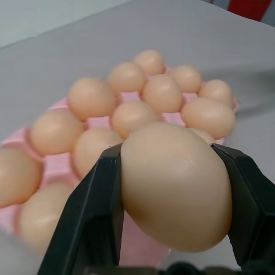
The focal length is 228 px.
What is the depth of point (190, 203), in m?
0.07
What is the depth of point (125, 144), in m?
0.09
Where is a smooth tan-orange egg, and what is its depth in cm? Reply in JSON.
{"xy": [175, 184], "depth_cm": 7.1}
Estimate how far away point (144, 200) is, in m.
0.07
